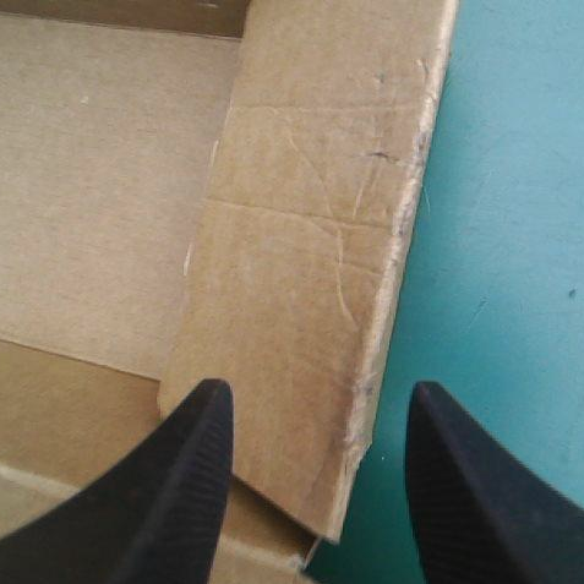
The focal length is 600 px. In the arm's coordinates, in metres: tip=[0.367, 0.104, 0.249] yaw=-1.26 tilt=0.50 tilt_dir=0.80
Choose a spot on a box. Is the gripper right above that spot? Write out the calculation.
Box: at (173, 186)
Going straight down, the gripper lands at: (362, 389)
Offset right in the picture ≈ -0.116 m
Offset up in the picture ≈ 0.083 m
Picture right, in the arm's axes = (cos(yaw), sin(yaw)) = (cos(-1.26), sin(-1.26)) = (0.306, -0.952)
Picture up, in the arm's axes = (-sin(yaw), cos(yaw)) = (0.952, 0.306)
Move = offset right × picture right + offset up × picture up = -0.116 × (0.306, -0.952) + 0.083 × (0.952, 0.306) = (0.044, 0.136) m
Target = tip + move = (0.367, 0.104) + (0.044, 0.136) = (0.411, 0.240) m
Length of the move = √(0.044² + 0.136²) = 0.143 m
Lined up (within 0.02 m)? 0.143 ≥ 0.02, so no
